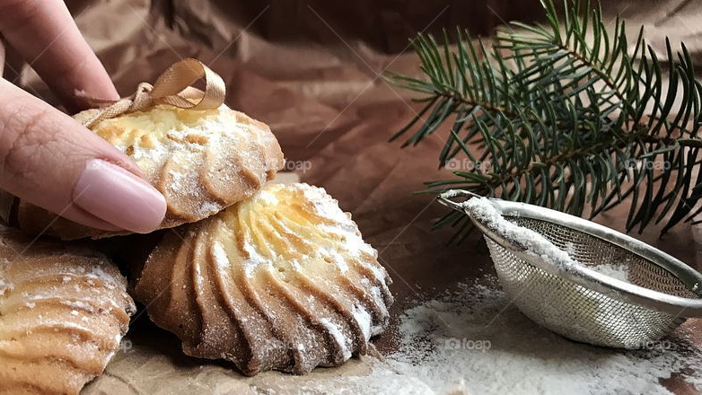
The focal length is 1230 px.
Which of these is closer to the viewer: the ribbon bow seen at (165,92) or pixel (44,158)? pixel (44,158)
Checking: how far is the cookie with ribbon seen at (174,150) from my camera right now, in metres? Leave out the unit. 0.234
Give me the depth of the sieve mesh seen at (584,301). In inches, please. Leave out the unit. 9.3
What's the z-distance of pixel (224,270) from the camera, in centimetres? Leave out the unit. 23.4
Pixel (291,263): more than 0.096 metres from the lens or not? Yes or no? yes
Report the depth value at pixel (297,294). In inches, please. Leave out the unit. 9.2
